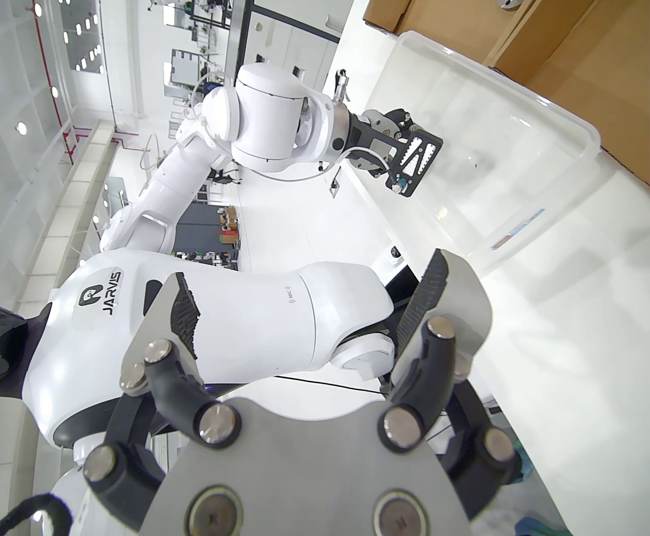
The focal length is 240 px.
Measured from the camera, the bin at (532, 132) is 26.0 cm away.
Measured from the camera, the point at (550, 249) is 25.1 cm away.
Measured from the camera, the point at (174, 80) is 432.0 cm away.
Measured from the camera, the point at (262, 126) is 26.5 cm away.
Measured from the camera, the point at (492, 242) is 30.9 cm away.
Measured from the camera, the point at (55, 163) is 405.0 cm away.
